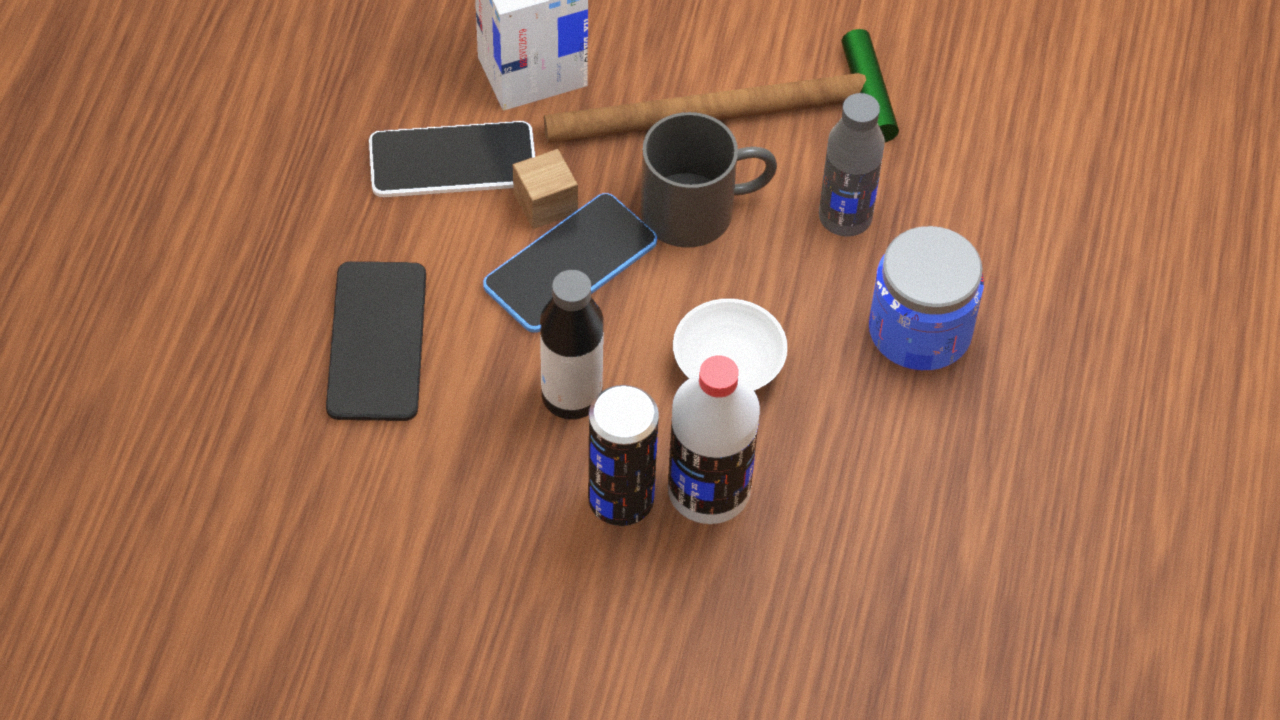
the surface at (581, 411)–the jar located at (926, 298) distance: 0.3 m
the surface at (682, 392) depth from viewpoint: 2.0 m
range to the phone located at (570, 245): 2.2 m
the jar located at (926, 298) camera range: 2.1 m
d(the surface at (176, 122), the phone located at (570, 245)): 0.4 m
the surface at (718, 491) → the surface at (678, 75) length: 0.5 m
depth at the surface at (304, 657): 2.0 m
